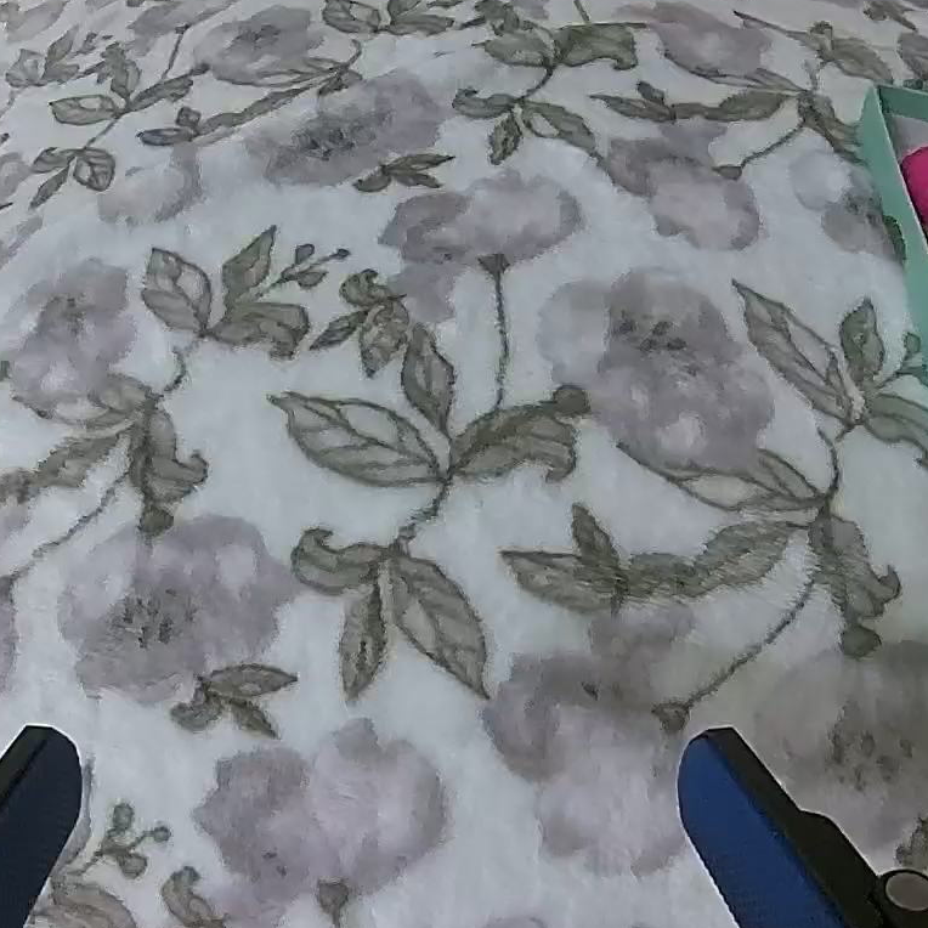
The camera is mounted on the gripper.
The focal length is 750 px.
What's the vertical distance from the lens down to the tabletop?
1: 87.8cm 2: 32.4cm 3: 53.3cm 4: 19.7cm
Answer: 4
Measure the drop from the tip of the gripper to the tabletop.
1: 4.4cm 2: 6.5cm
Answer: 2
